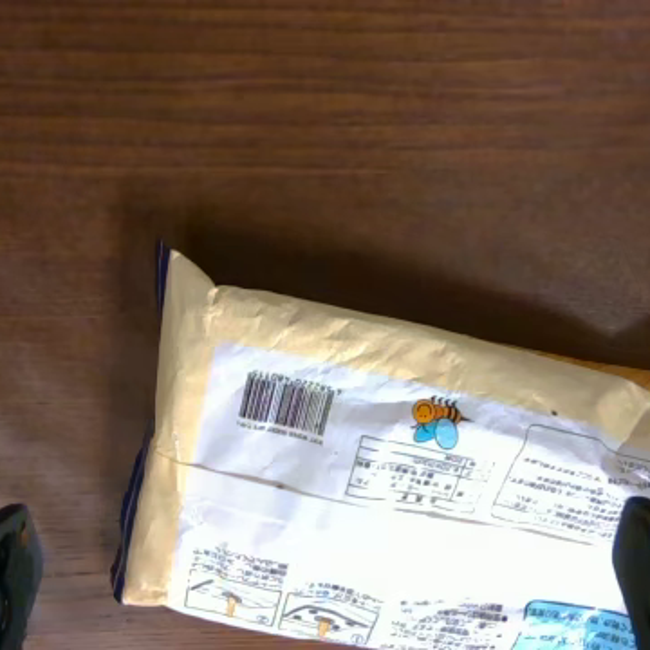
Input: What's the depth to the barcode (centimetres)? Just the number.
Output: 16.7
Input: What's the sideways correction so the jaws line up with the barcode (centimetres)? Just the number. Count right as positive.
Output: -1.3
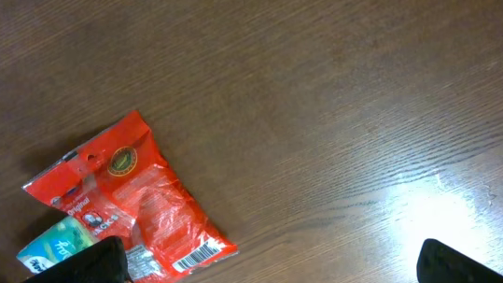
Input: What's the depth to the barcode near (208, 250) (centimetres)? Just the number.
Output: 28.5
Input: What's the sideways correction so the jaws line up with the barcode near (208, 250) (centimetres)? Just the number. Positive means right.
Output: -6.0
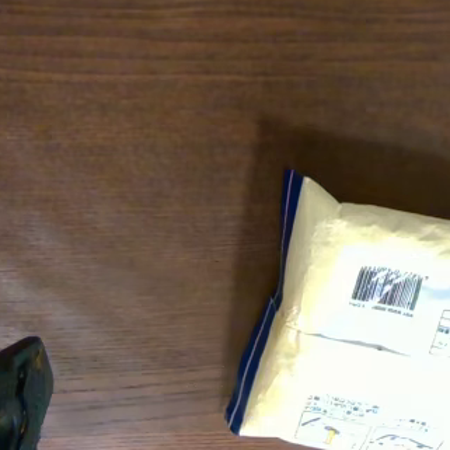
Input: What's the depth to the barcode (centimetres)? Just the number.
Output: 17.3
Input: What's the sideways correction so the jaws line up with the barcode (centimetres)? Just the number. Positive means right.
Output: 4.2
